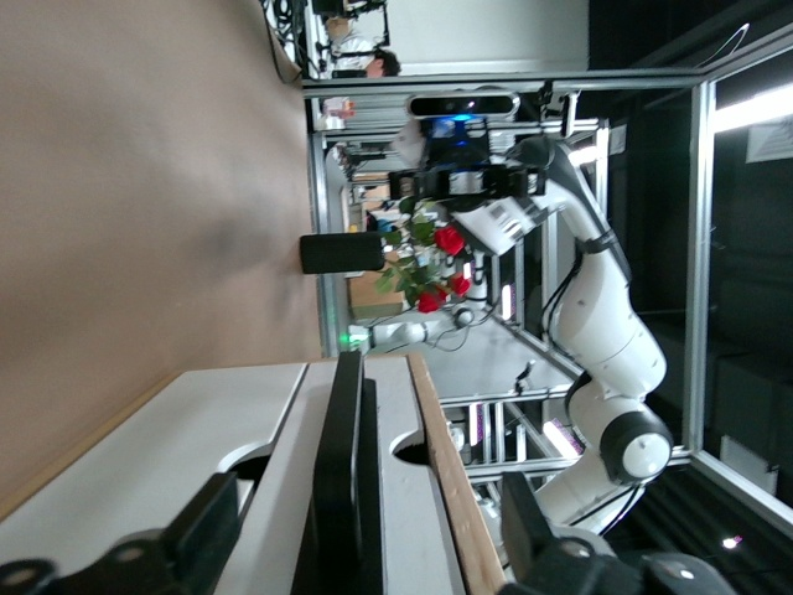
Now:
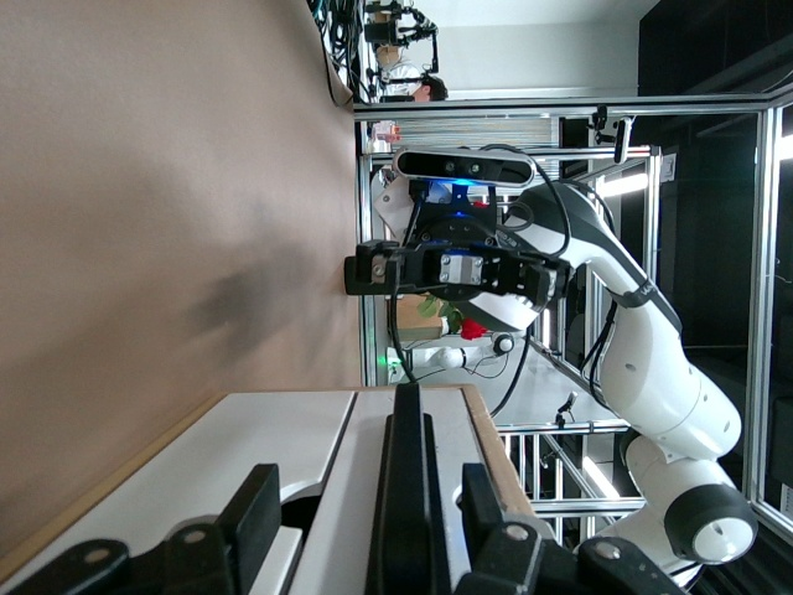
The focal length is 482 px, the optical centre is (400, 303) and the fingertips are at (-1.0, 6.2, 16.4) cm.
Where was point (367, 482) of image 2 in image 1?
[311, 441]
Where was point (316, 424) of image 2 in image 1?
[269, 394]
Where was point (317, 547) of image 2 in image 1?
[265, 498]
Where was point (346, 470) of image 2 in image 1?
[294, 432]
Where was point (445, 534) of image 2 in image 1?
[379, 477]
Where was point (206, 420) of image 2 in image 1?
[160, 398]
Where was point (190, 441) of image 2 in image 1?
[145, 417]
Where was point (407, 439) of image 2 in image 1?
[344, 398]
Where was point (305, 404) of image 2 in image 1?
[259, 377]
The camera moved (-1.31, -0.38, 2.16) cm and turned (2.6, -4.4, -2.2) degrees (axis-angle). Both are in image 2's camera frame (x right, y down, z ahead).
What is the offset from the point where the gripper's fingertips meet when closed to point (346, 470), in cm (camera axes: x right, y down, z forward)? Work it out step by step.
Match in image 1: (294, 432)
Lens distortion: small
Corrected for the turn = (294, 432) rotated by (-2.6, 4.4, 2.2) degrees = (326, 450)
Shift in x = 326 - 346 = -20 px
Pixels from centre = 326 - 400 = -74 px
Depth = (focal length * move right - pixels from centre * move ahead) / shift = (482 * (-1.31) - (-74) * 2.16) / (-20) = (-631.42 - (-159.84)) / (-20) = -471.58 / (-20) = 23.6 cm
Right of the camera = (x - centre x) * depth / focal length = (346 - 400) * 23.6 / 482 = -2.6 cm
Down from the camera = (y - centre y) * depth / focal length = (470 - 303) * 23.6 / 482 = 8.2 cm
From the fingertips = (right, down, depth) - fingertips = (-2.6, 8.2, 23.6) - (-1.0, 6.2, 16.4) = (-1.6, 2.0, 7.2) cm
Between the fingers? no
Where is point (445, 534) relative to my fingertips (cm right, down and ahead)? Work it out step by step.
Match in image 1: (379, 477)
Lens distortion: small
Corrected for the turn = (379, 477) rotated by (-2.6, 4.4, 2.2) degrees = (409, 502)
Shift in x = 409 - 445 = -36 px
Pixels from centre = 409 - 400 = 9 px
Depth = (focal length * move right - pixels from centre * move ahead) / shift = (482 * (-1.31) - 9 * 2.16) / (-36) = (-631.42 - 19.44) / (-36) = -650.86 / (-36) = 18.1 cm
Right of the camera = (x - centre x) * depth / focal length = (445 - 400) * 18.1 / 482 = 1.7 cm
Down from the camera = (y - centre y) * depth / focal length = (534 - 303) * 18.1 / 482 = 8.7 cm
From the fingertips = (right, down, depth) - fingertips = (1.7, 8.7, 18.1) - (-1.0, 6.2, 16.4) = (2.7, 2.5, 1.7) cm
Between the fingers? no
